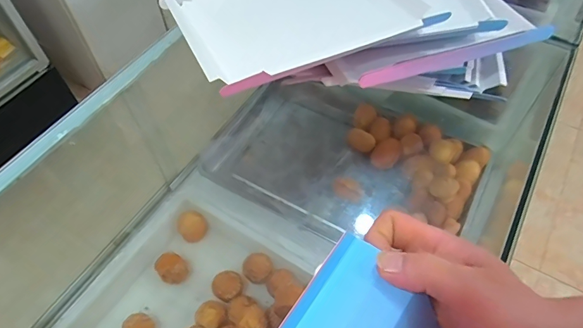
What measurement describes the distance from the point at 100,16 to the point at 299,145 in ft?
4.15

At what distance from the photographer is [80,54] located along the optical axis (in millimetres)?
1884

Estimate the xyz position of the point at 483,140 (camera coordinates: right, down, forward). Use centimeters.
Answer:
(48.1, -5.8, 102.0)

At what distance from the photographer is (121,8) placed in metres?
1.83

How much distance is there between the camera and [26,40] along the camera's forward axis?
1.58 meters

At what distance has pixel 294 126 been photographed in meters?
1.05

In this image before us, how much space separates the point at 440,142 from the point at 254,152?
442mm

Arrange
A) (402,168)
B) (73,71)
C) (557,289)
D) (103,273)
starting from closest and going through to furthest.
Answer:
(103,273) < (402,168) < (557,289) < (73,71)

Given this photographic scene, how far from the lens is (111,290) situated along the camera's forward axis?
80.5 centimetres

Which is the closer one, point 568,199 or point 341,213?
point 341,213

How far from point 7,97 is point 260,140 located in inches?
48.42

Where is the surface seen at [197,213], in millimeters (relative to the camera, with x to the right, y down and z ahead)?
(-201, 105, 877)

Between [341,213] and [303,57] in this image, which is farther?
[341,213]

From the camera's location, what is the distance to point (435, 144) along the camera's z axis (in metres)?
0.93

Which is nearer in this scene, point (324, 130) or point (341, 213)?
point (341, 213)

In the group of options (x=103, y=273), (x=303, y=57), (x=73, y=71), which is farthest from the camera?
(x=73, y=71)

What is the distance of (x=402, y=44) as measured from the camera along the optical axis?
57.1 centimetres

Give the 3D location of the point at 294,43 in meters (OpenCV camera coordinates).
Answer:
(0.006, -0.217, 0.736)

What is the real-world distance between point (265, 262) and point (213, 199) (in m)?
0.21

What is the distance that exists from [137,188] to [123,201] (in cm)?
8.2

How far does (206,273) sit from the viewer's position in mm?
839

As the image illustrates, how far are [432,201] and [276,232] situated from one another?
13.15 inches

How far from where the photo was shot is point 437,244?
265 millimetres
